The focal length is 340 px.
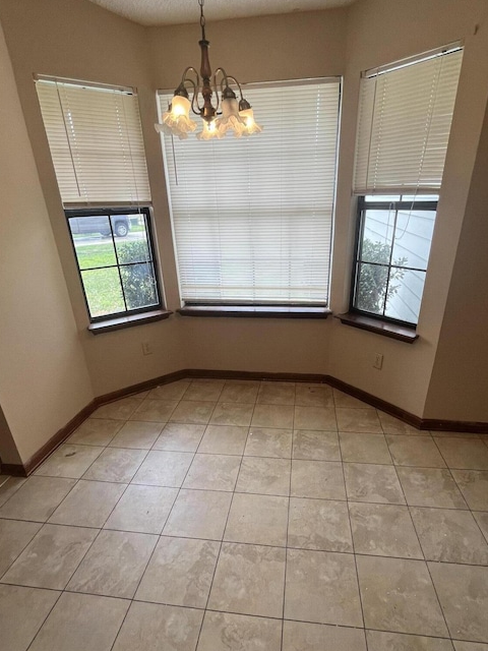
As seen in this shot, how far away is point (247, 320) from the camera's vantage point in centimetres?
293

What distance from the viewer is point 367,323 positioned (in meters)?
2.49

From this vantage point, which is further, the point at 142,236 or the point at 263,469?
the point at 142,236

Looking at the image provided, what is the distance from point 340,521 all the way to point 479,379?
1332mm

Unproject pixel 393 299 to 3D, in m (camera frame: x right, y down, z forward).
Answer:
(1.09, -0.17, 2.42)

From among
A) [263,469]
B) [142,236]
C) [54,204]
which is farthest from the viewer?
[142,236]

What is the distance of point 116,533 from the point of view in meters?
1.64

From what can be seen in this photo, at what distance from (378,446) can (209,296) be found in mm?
1806

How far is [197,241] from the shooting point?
113 inches

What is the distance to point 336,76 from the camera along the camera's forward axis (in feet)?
7.80

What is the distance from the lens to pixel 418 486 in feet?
5.94

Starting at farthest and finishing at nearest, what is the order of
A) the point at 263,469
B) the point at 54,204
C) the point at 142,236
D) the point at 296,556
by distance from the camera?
the point at 142,236
the point at 54,204
the point at 263,469
the point at 296,556

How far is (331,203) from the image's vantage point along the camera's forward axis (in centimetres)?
258

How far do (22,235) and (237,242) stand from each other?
146cm

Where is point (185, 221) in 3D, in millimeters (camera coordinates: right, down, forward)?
(-468, -827, 2830)

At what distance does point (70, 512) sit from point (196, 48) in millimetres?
3041

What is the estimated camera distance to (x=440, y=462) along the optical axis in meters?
1.98

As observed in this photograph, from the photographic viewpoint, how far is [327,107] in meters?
2.43

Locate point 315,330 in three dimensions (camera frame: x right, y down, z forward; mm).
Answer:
(617, 56, 2850)

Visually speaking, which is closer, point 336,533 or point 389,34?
point 336,533

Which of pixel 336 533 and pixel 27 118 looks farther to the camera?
pixel 27 118

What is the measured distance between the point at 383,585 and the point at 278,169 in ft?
8.56

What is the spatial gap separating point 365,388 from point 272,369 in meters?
0.82
